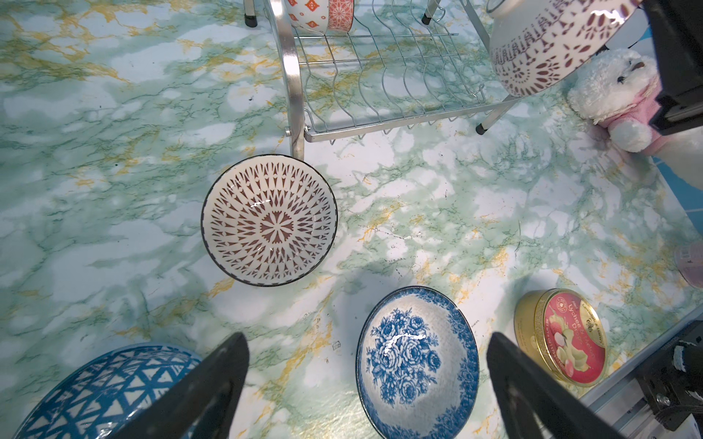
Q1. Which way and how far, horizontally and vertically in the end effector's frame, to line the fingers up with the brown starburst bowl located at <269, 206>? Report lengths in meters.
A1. Left: 0.100 meters; down: 0.032 meters

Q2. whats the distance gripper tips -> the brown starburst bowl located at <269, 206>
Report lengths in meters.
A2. 0.204 meters

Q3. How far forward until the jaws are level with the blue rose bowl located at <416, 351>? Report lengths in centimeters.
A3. 10.8 centimeters

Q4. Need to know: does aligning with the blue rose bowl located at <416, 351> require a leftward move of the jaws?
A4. No

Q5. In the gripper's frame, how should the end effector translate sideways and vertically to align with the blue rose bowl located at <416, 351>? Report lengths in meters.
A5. Right: 0.058 meters; down: 0.163 meters

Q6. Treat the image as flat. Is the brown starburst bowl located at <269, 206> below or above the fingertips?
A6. Above

